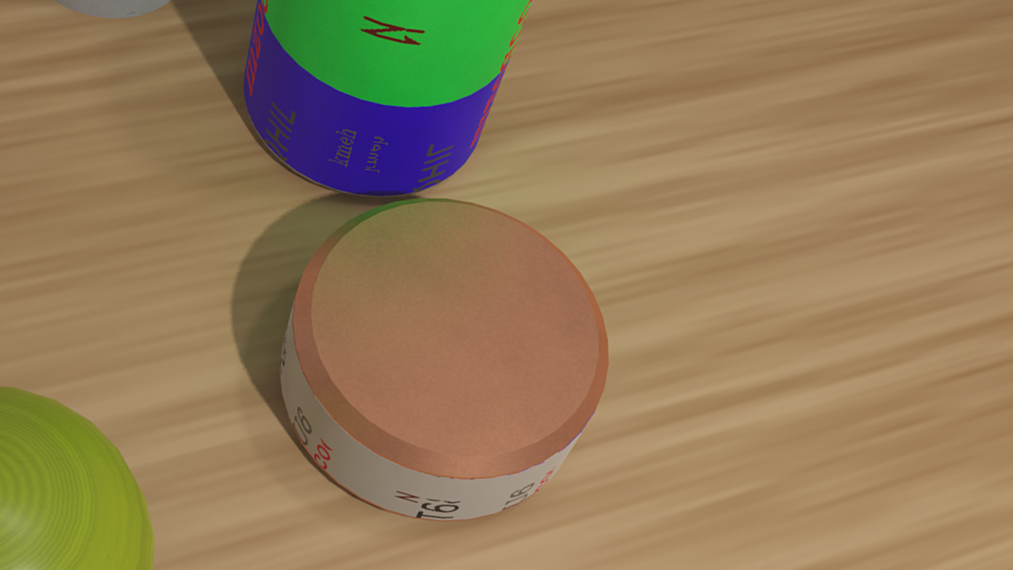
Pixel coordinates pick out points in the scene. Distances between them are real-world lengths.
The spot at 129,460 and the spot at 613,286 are 15.3 cm apart.
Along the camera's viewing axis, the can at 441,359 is 41.4 cm out.
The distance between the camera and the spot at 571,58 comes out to 52.8 cm.
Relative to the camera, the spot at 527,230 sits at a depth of 44.2 cm.
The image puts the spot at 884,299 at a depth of 50.6 cm.
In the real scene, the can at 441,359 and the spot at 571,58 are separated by 15.2 cm, point to point.
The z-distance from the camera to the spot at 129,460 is 41.6 cm.
